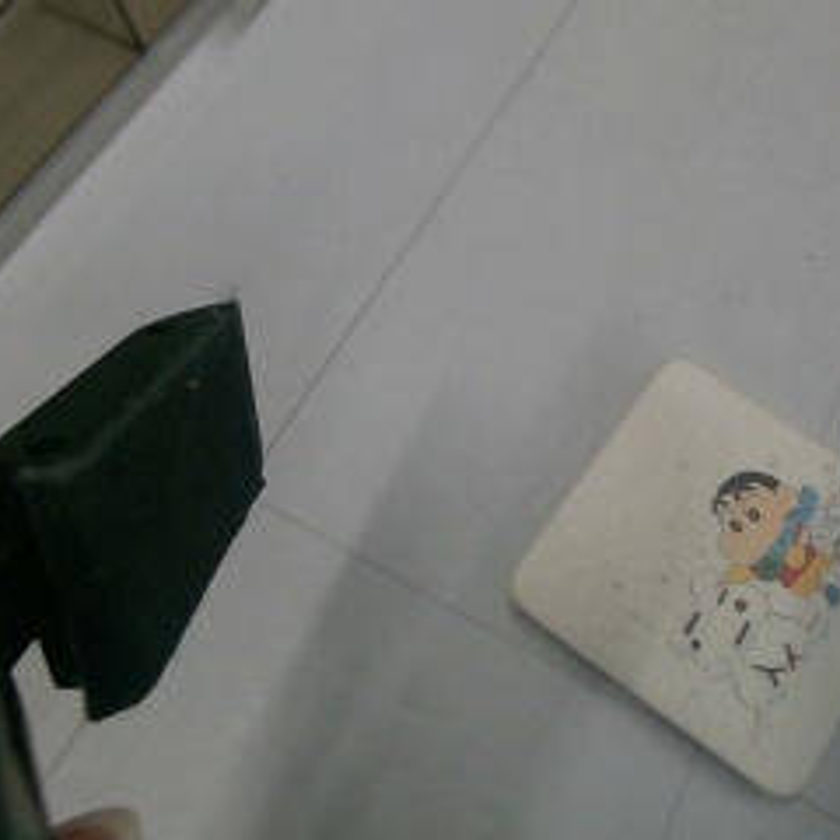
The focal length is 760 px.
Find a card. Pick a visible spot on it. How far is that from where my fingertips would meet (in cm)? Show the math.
Where the fingertips would meet: pixel (541, 387), depth ≈ 10.8 cm
Card: pixel (719, 579), depth ≈ 13.6 cm
Forward = object depth − fingertip depth = 13.6 − 10.8 = 2.8 cm
Right of the fingertips ≈ 3.3 cm
Down from the fingertips ≈ 3.3 cm
Distance = √(forward² + right² + down²) = √(2.8² + 3.3² + 3.3²) = 5.4 cm
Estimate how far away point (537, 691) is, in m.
0.13
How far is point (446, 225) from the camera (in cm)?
16.4
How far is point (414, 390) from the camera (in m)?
0.15
